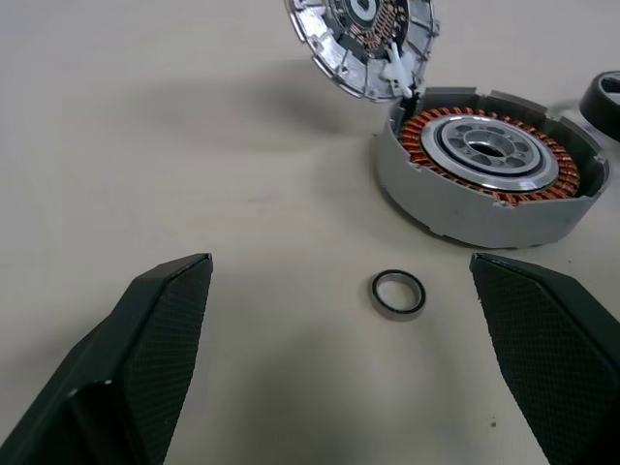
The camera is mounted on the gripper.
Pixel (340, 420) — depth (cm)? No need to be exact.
about 10 centimeters
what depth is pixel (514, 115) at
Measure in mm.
about 192 millimeters
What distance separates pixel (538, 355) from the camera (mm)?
about 74 millimeters
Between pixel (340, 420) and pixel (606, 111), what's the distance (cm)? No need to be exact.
about 22 centimeters
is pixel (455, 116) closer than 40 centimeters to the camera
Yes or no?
yes
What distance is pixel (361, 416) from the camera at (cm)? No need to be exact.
about 10 centimeters
